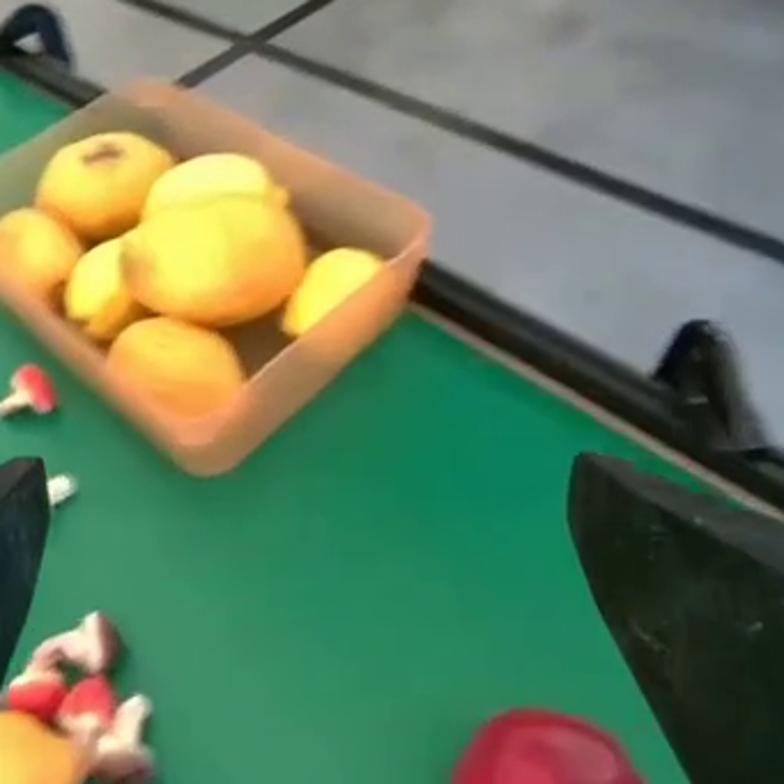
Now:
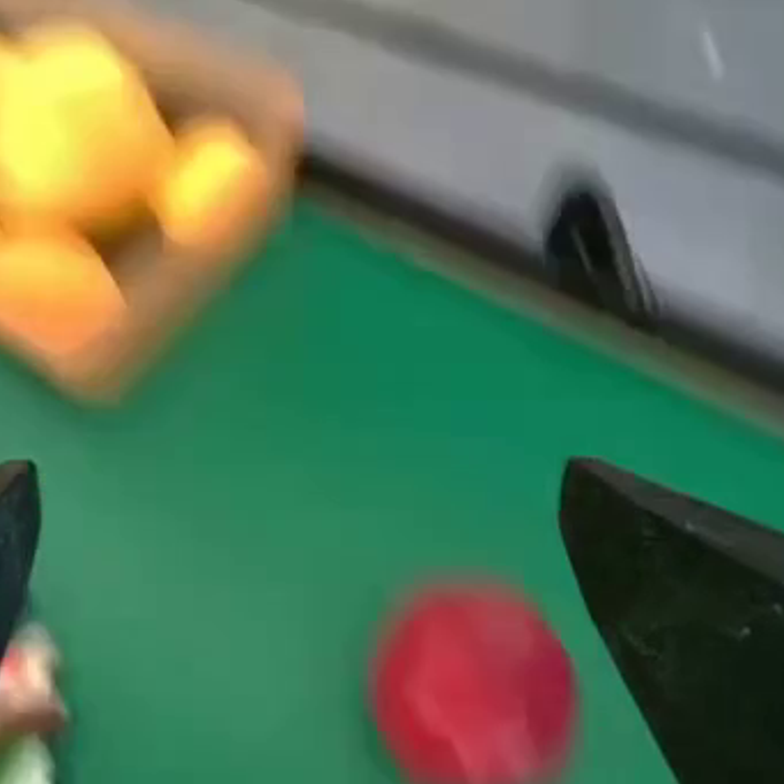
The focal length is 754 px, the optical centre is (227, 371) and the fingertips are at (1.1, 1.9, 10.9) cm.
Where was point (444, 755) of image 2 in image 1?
out of view
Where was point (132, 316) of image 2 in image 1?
[249, 394]
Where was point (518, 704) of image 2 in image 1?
out of view
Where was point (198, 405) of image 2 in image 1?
[301, 490]
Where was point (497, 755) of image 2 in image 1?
out of view
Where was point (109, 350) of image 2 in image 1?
[223, 426]
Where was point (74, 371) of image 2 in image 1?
[188, 442]
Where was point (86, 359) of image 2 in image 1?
[200, 432]
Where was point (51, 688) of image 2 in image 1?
[143, 747]
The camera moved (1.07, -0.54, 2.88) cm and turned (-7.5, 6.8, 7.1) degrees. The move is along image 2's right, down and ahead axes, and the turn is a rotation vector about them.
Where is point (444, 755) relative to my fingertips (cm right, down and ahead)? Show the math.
Same point in image 1: out of view, so can't triangulate
Estimated depth ≈ 24.3 cm
Right of the camera ≈ 7.1 cm
Down from the camera ≈ 12.5 cm
From the fingertips = (right, down, depth) - fingertips = (7.1, 12.5, 24.3) - (1.1, 1.9, 10.9) = (6.0, 10.6, 13.4) cm
Between the fingers? no
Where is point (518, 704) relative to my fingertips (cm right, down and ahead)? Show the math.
Same point in image 1: out of view, so can't triangulate
Estimated depth ≈ 23.5 cm
Right of the camera = (x - centre x) × depth / focal length = (518 - 227) × 23.5 / 754 = 9.1 cm
Down from the camera = (y - centre y) × depth / focal length = (704 - 371) × 23.5 / 754 = 10.4 cm
From the fingertips = (right, down, depth) - fingertips = (9.1, 10.4, 23.5) - (1.1, 1.9, 10.9) = (8.0, 8.5, 12.6) cm
Between the fingers? no
